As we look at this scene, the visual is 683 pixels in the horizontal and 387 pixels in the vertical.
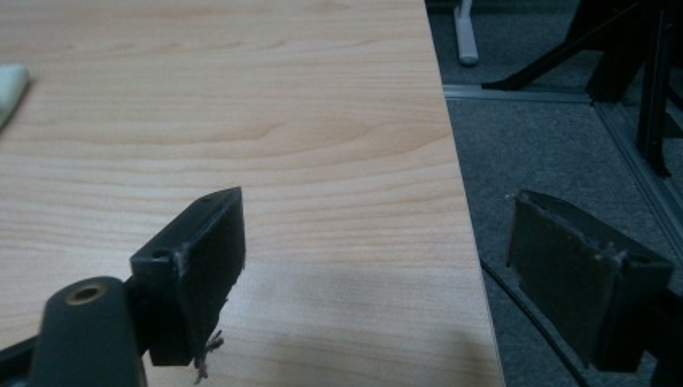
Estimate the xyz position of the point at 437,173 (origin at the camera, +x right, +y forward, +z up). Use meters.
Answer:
(0.048, 0.176, 0.010)

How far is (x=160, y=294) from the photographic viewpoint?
64mm

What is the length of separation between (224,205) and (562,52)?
128.8cm

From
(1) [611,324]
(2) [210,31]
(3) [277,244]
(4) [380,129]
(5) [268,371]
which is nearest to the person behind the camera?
(1) [611,324]

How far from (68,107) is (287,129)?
13.9 centimetres

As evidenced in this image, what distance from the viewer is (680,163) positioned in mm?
991

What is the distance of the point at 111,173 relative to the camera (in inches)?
6.84

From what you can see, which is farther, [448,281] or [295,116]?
[295,116]

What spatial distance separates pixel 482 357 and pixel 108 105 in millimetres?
238

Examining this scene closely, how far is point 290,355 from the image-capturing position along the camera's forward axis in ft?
0.40

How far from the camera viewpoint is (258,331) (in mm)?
125

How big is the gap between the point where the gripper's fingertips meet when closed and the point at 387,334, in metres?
0.05

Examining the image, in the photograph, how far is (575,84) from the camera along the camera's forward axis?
1245 millimetres

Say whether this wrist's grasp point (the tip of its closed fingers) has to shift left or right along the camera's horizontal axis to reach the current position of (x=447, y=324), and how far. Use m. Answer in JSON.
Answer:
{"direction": "right", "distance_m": 0.029}

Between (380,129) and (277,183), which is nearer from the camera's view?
(277,183)

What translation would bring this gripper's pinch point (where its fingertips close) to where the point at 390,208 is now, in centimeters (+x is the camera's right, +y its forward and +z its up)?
(1.4, 5.0, -0.1)

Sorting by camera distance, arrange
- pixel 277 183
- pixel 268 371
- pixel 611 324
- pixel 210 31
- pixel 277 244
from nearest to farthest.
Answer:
1. pixel 611 324
2. pixel 268 371
3. pixel 277 244
4. pixel 277 183
5. pixel 210 31

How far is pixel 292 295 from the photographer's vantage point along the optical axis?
134 millimetres

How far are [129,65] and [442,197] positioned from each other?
0.23 meters

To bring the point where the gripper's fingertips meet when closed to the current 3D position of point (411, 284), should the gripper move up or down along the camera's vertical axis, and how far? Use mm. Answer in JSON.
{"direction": "down", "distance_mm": 29}

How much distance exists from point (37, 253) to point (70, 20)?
267 millimetres

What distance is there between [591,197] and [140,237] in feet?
3.56

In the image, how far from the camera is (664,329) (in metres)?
0.06

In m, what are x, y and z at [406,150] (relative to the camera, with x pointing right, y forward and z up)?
(0.035, 0.187, 0.023)

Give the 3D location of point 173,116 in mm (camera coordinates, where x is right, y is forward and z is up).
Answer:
(-97, 203, 44)

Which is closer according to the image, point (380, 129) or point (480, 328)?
point (480, 328)

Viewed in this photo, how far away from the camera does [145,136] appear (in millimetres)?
191
